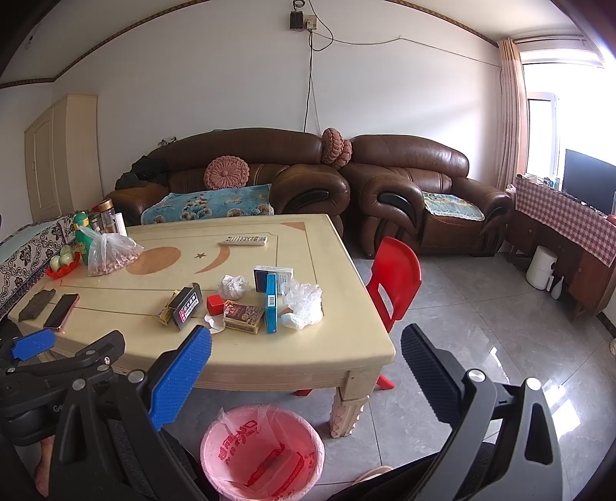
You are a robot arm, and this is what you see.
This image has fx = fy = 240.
dist point (119, 270) to point (270, 116)?
A. 1.92 m B. 1.09 m C. 0.62 m D. 3.36 m
Answer:
A
Is point (270, 116) less than 0.92 m from the camera?
A. Yes B. No
Answer:
B
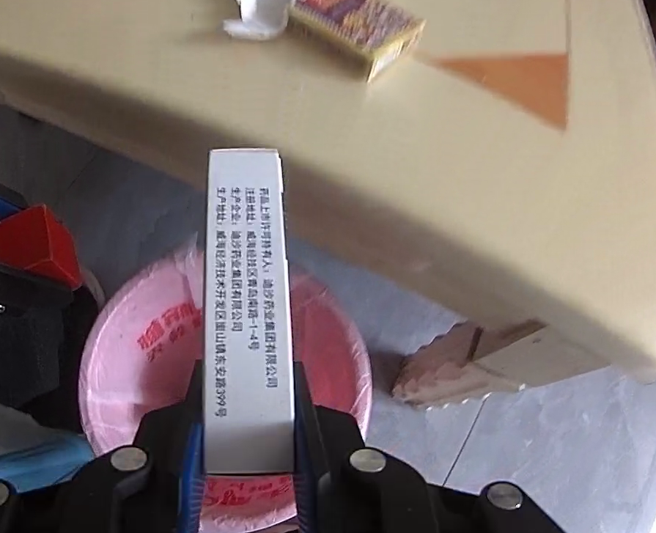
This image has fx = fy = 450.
dist point (487, 122) to point (18, 6)?
A. 0.20 m B. 0.38 m C. 0.70 m D. 0.11 m
Answer:
B
Is point (196, 182) less than 0.1 m from the camera?
A. Yes B. No
Answer:
B
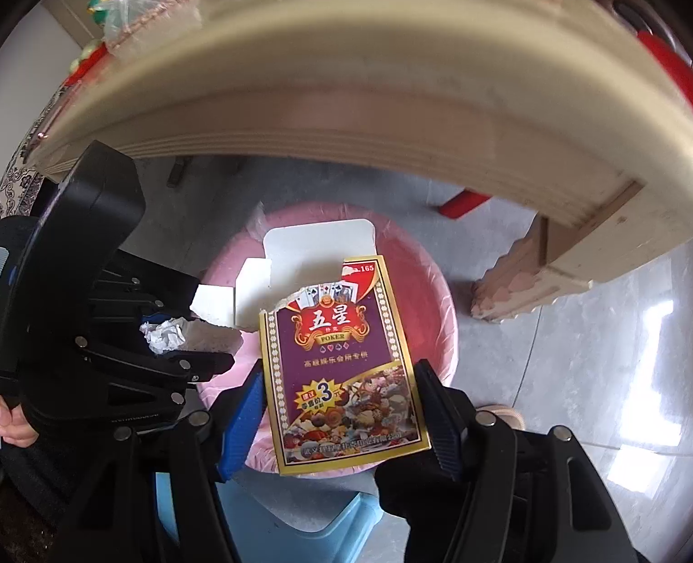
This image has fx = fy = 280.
dist point (446, 85) to point (469, 412)?
A. 0.06 m B. 0.11 m
Answer:
B
Is point (196, 493) less than 0.023 m from the camera?
A. Yes B. No
Answer:
B
